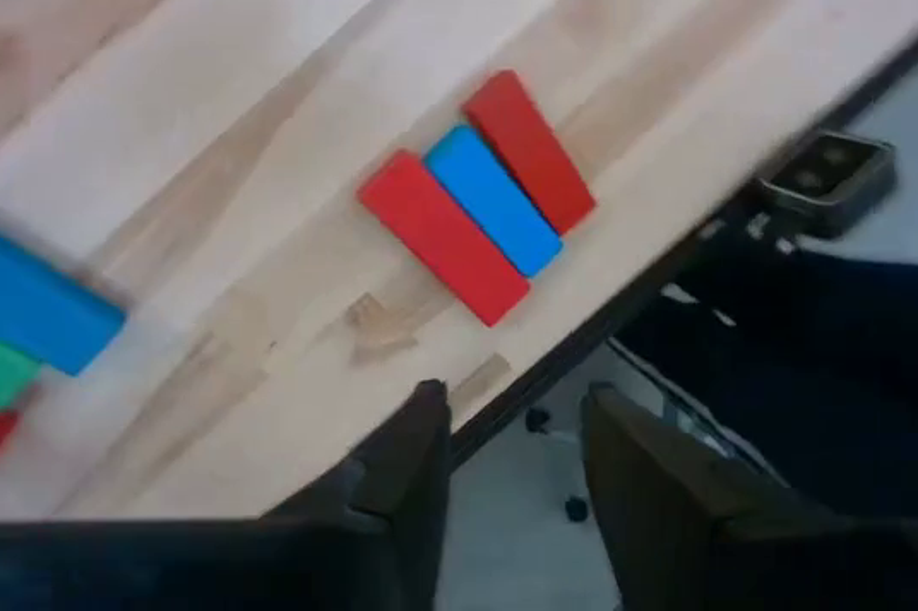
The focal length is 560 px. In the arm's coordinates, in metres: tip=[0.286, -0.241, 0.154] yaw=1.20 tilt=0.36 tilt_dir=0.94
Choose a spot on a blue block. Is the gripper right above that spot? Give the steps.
Blue block: pixel (459, 160)
Where the gripper would land: (375, 217)
Error right in the image ≈ 0.038 m
Error up in the image ≈ 0.021 m
Image right, in the arm's axes = (cos(yaw), sin(yaw)) = (cos(1.20), sin(1.20)) = (0.362, 0.932)
Image up, in the arm's axes = (-sin(yaw), cos(yaw)) = (-0.932, 0.362)
Move = error right × image right + error up × image up = 0.038 × (0.362, 0.932) + 0.021 × (-0.932, 0.362) = (-0.006, 0.043) m
Target = tip + move = (0.286, -0.241) + (-0.006, 0.043) = (0.280, -0.198) m
Distance to move = √((-0.006)² + 0.043²) = 0.043 m
Lined up (within 0.02 m)? 0.043 ≥ 0.02, so no
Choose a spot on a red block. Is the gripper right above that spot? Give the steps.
Red block: pixel (403, 194)
Where the gripper would land: (375, 217)
Error right in the image ≈ 0.013 m
Error up in the image ≈ 0.009 m
Image right, in the arm's axes = (cos(yaw), sin(yaw)) = (cos(1.20), sin(1.20)) = (0.362, 0.932)
Image up, in the arm's axes = (-sin(yaw), cos(yaw)) = (-0.932, 0.362)
Move = error right × image right + error up × image up = 0.013 × (0.362, 0.932) + 0.009 × (-0.932, 0.362) = (-0.004, 0.015) m
Target = tip + move = (0.286, -0.241) + (-0.004, 0.015) = (0.282, -0.226) m
Distance to move = √((-0.004)² + 0.015²) = 0.016 m
Lined up (within 0.02 m)? 0.016 < 0.02, so yes
